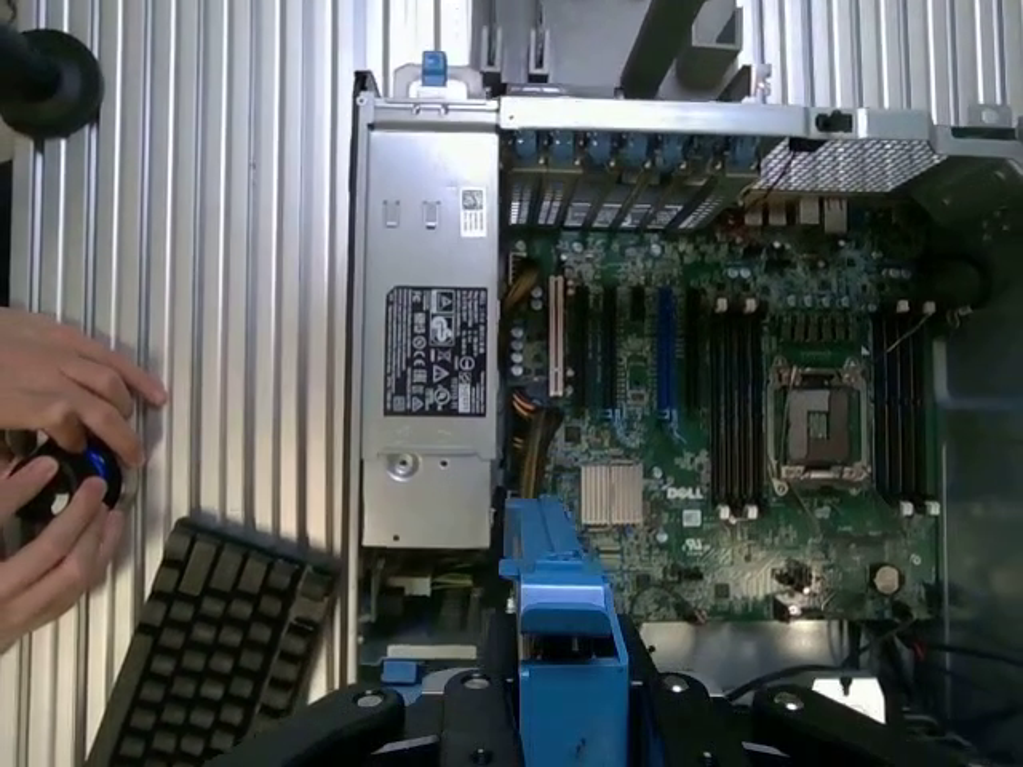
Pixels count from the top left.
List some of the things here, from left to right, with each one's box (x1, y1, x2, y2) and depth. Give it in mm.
- black keyboard: [86, 519, 336, 767]; 428 mm
- green motherboard: [505, 209, 941, 623]; 463 mm

